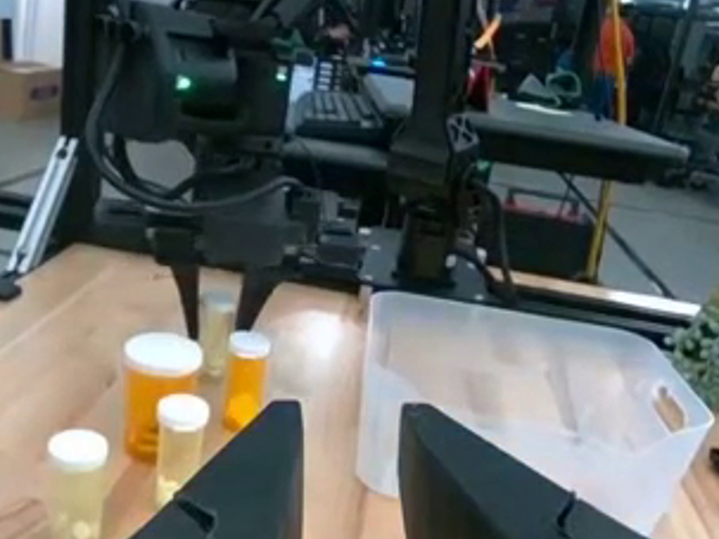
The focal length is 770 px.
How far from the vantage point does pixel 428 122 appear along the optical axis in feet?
2.334

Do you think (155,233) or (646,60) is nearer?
(155,233)

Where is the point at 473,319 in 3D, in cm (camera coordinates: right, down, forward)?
(7.9, 3.6, 55.2)

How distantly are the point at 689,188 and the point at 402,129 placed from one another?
15.817 feet

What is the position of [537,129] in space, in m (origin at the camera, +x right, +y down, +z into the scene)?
(0.263, -0.209, 1.188)

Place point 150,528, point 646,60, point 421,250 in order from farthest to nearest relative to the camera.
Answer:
point 646,60, point 421,250, point 150,528

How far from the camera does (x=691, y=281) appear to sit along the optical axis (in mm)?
3405

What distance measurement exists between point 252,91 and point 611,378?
31.0 centimetres

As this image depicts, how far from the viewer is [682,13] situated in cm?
476.3

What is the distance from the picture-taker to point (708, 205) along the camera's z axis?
514.5cm

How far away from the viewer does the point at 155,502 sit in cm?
40.5

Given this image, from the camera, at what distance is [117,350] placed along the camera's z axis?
569mm

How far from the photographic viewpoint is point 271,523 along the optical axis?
69mm

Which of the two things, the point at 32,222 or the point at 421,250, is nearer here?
the point at 32,222

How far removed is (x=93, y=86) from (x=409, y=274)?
36.2 cm

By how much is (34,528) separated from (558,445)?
28.2cm

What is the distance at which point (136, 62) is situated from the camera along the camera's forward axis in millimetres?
420

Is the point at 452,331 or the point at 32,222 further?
the point at 32,222

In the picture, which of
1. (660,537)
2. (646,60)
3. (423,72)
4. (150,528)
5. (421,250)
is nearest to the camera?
(150,528)

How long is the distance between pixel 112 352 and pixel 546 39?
121.7cm

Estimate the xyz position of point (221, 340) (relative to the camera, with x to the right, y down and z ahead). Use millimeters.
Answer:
(-98, 50, 535)

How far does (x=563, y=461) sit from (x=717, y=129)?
16.458 feet

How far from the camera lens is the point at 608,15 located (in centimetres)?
142.6
